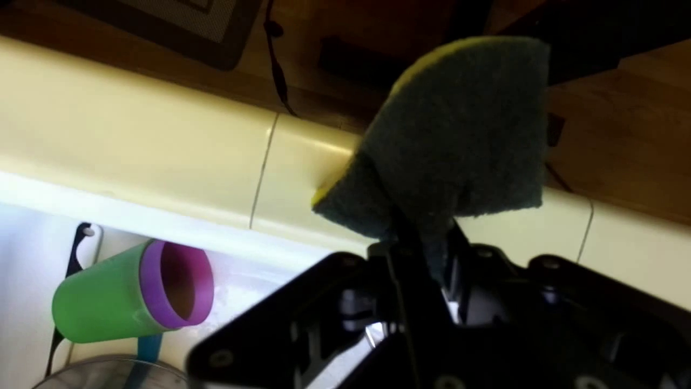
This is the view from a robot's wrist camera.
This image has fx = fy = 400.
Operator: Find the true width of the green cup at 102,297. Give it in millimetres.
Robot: Around 69 millimetres across.
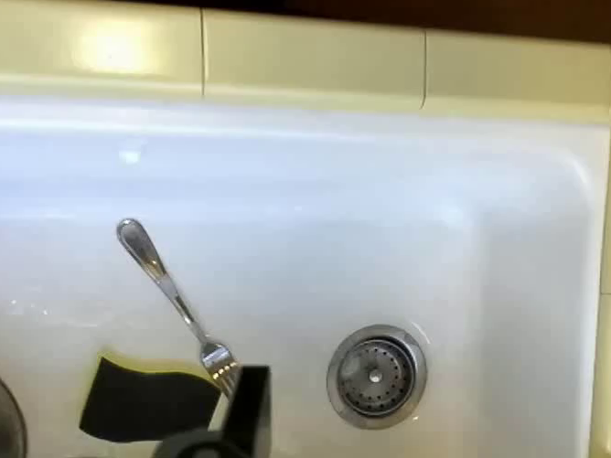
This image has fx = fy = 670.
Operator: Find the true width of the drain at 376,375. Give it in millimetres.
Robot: Around 109 millimetres across.
